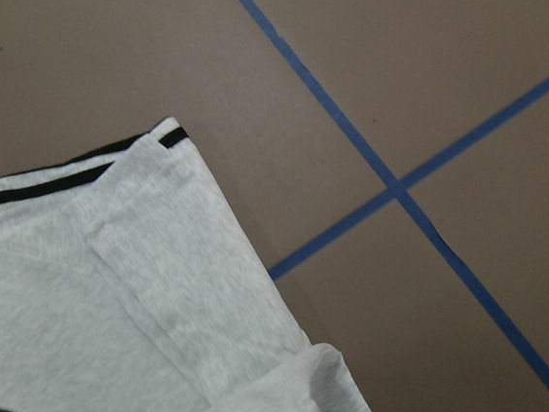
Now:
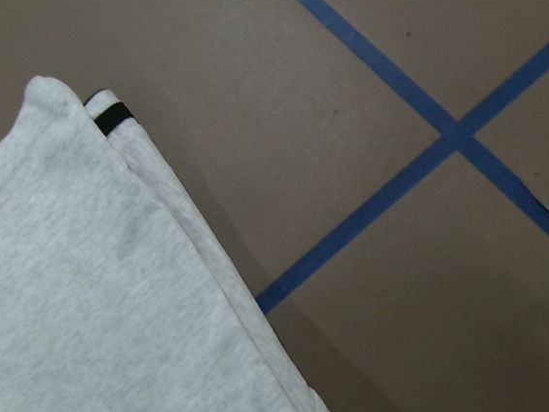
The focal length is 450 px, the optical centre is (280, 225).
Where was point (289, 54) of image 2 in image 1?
[296, 119]
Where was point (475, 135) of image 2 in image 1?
[407, 190]
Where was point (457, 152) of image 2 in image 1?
[395, 199]
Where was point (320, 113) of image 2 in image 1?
[313, 161]
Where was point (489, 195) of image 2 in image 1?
[411, 227]
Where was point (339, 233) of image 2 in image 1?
[317, 240]
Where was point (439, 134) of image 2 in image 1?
[386, 187]
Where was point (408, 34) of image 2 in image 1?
[374, 121]
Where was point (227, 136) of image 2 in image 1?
[248, 166]
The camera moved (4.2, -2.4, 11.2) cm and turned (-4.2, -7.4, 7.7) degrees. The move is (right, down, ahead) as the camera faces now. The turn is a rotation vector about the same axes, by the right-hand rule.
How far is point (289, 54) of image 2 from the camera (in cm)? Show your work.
Match in image 1: (296, 119)
Lens distortion: small
Without the rotation = (296, 119) rotated by (4.2, 7.4, -7.7) degrees = (338, 77)
Disparity in x = 338 - 289 = 49 px
Pixels from centre = 338 - 280 = 58 px
Depth = (focal length * move right - pixels from centre * move ahead) / disparity = (450 * 4.2 - 58 * 11.2) / 49 = (1890 - 649.6) / 49 = 1240.4 / 49 = 25.3 cm
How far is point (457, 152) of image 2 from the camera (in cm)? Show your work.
Match in image 1: (395, 199)
Lens distortion: small
Without the rotation = (395, 199) rotated by (4.2, 7.4, -7.7) degrees = (453, 144)
Disparity in y = 144 - 152 = -8 px, too small to triangulate
Estimated depth ~ 21.6 cm
